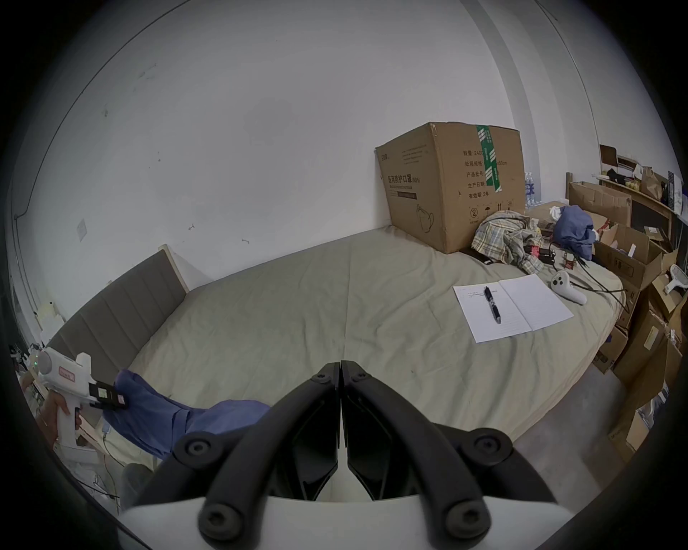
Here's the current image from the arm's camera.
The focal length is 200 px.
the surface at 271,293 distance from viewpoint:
79.2 centimeters
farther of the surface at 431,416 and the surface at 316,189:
the surface at 316,189
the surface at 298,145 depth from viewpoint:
99.1 centimeters
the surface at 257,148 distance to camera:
95.4 centimeters
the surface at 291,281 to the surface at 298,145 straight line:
77.9 centimeters
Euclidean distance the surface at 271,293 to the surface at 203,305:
43.1 centimeters
